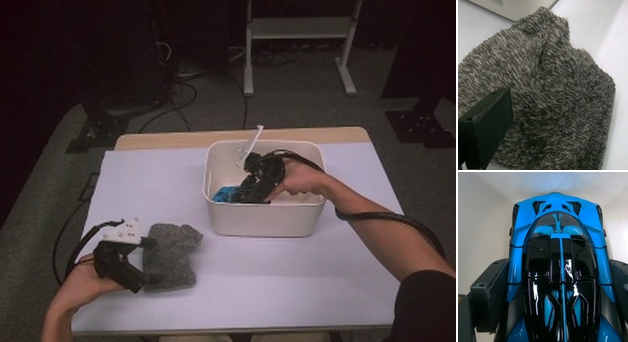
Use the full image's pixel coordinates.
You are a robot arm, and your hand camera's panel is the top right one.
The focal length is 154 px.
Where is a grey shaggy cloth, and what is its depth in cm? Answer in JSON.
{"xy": [529, 96], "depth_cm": 10.7}
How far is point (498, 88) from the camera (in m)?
0.112
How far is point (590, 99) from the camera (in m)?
0.125
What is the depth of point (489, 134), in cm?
6.5
